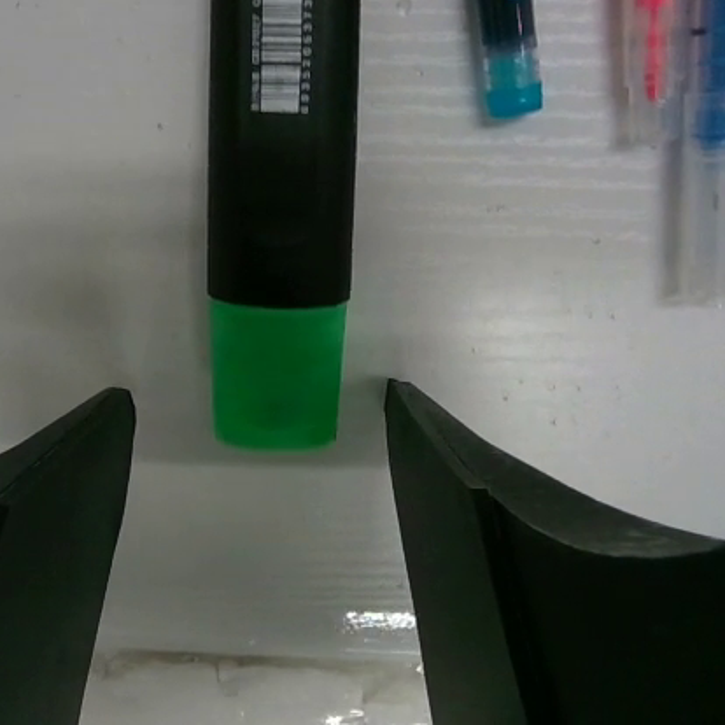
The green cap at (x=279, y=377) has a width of 2.6 centimeters.
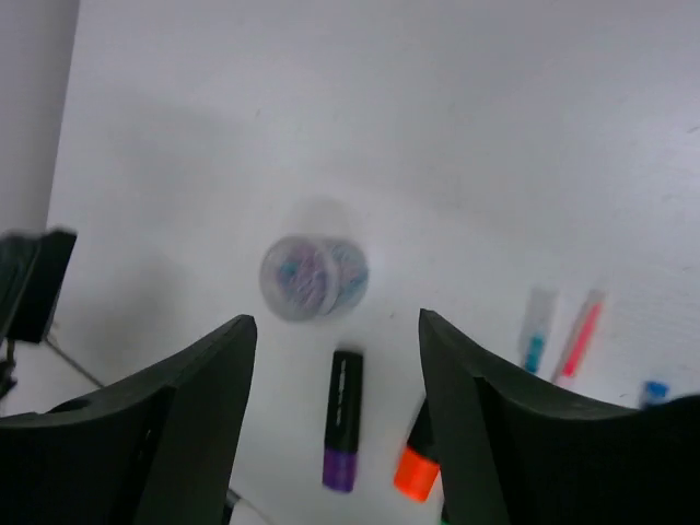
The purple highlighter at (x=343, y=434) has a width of 2.4 centimeters.
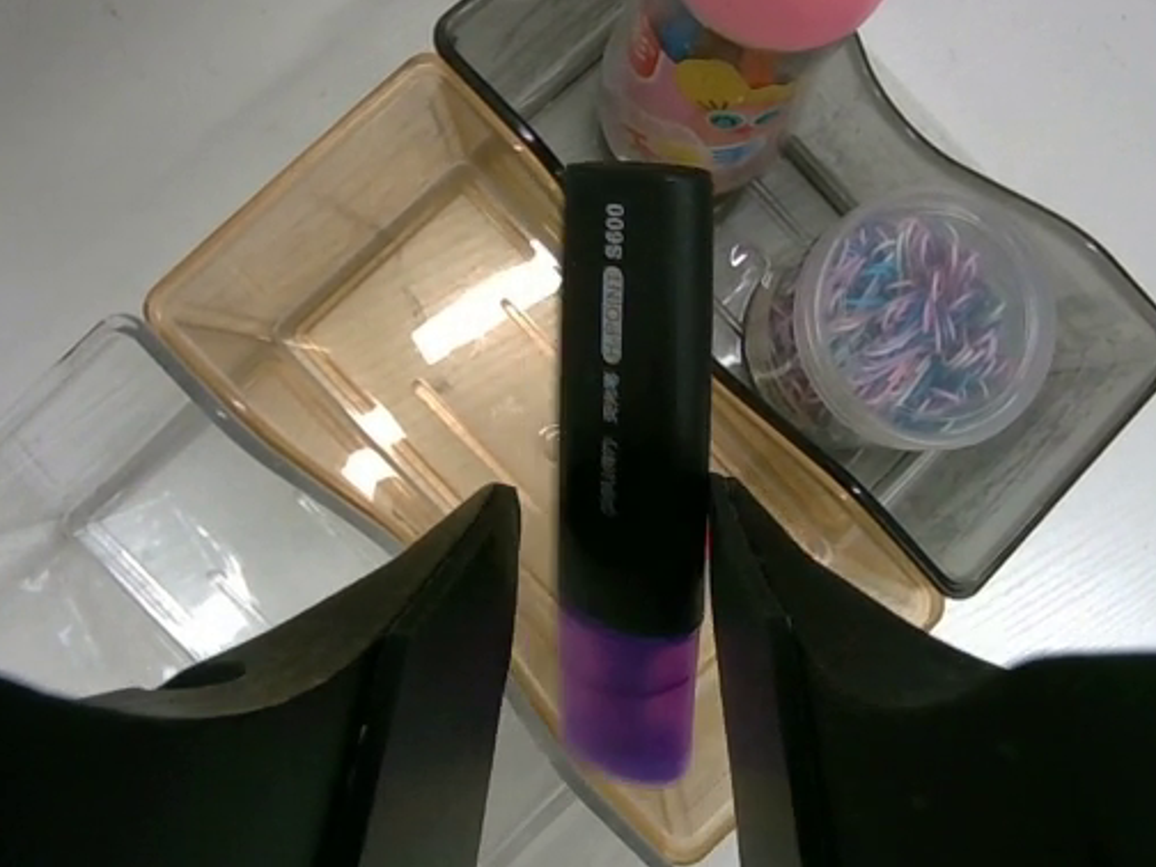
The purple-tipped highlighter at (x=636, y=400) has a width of 2.2 centimeters.
